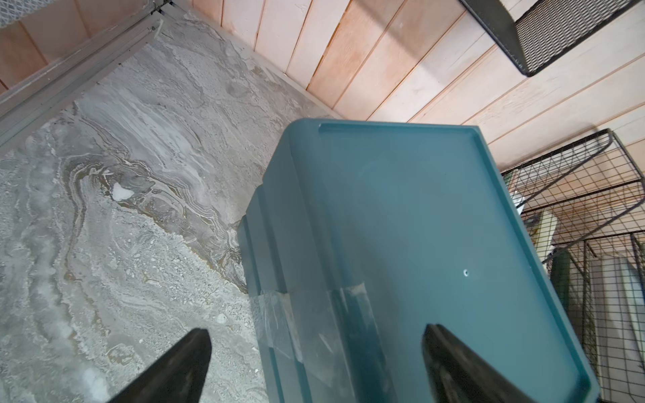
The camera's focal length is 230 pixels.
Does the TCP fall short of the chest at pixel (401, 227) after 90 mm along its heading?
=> Nope
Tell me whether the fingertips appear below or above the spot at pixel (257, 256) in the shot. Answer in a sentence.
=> In the shot, the fingertips are below the spot at pixel (257, 256).
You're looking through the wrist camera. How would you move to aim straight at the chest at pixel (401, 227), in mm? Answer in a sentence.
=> Adjust 46 mm to the right and 22 mm up.
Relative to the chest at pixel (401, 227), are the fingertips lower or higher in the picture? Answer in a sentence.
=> The fingertips are lower in the picture.
